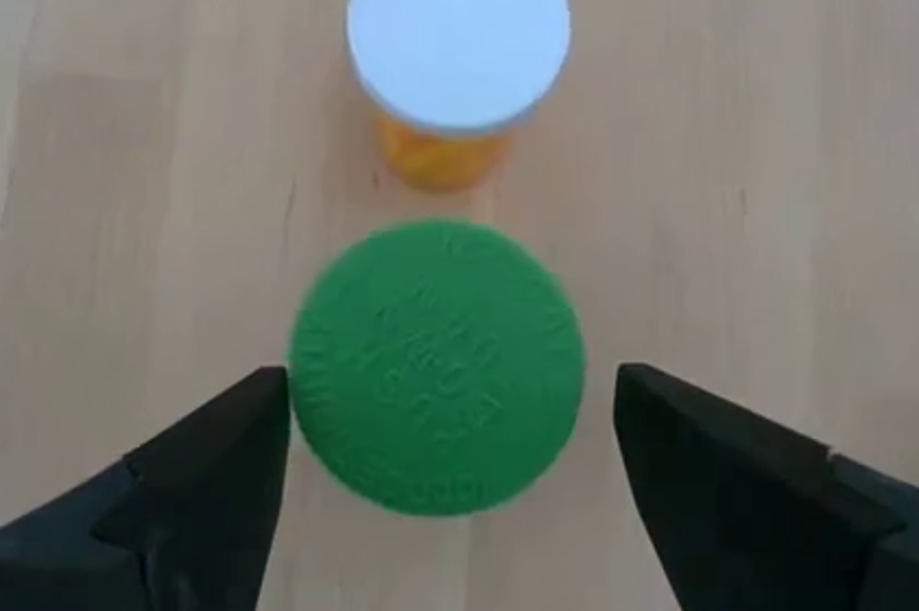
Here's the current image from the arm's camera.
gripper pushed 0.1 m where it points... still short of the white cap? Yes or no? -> no
